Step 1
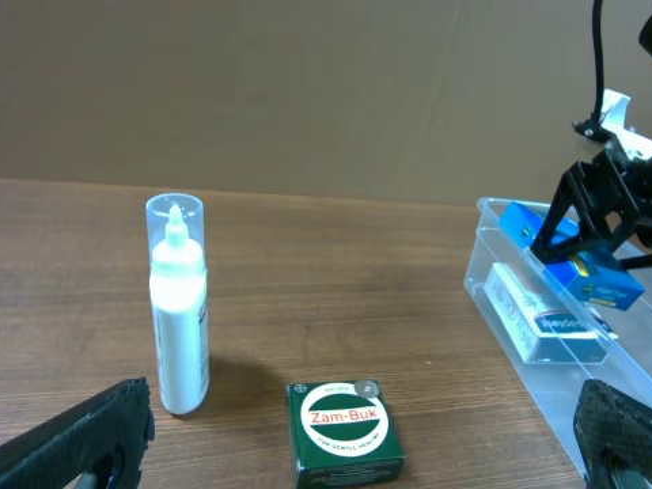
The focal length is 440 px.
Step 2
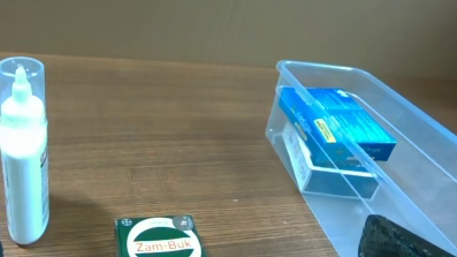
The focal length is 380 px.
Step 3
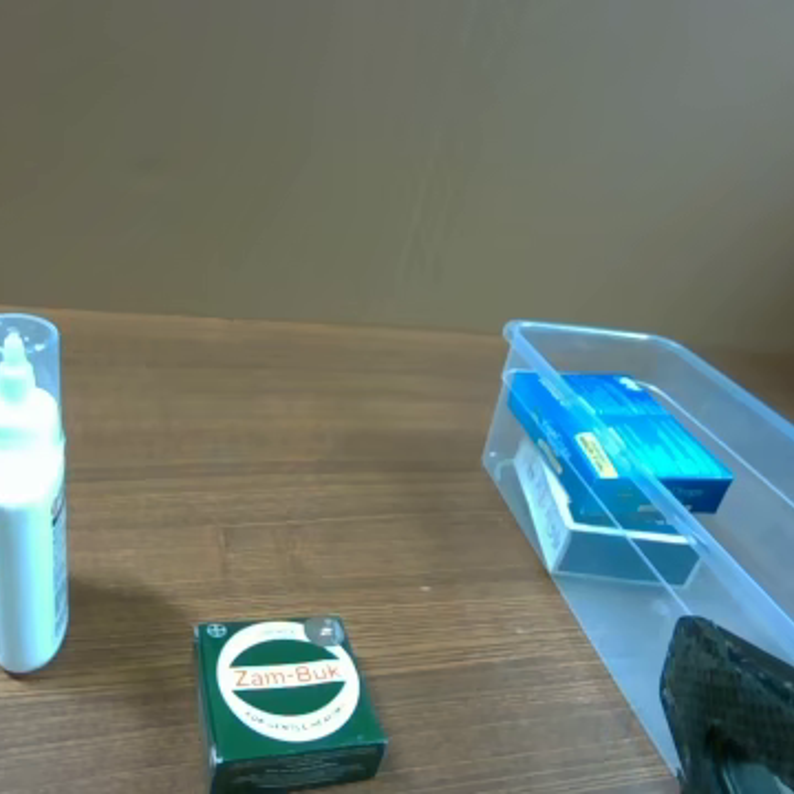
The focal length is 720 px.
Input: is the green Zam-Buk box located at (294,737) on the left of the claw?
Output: yes
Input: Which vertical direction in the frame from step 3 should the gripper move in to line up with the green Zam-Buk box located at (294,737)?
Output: down
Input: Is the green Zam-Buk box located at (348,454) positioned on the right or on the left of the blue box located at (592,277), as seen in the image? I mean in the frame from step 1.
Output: left
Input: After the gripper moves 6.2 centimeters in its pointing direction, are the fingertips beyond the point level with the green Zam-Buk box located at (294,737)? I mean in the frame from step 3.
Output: no
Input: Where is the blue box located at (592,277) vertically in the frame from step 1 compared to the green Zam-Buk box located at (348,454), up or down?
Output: up
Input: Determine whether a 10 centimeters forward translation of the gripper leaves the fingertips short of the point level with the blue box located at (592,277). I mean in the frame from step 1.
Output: yes
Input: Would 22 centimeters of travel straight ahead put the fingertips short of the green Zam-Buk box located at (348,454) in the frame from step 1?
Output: no
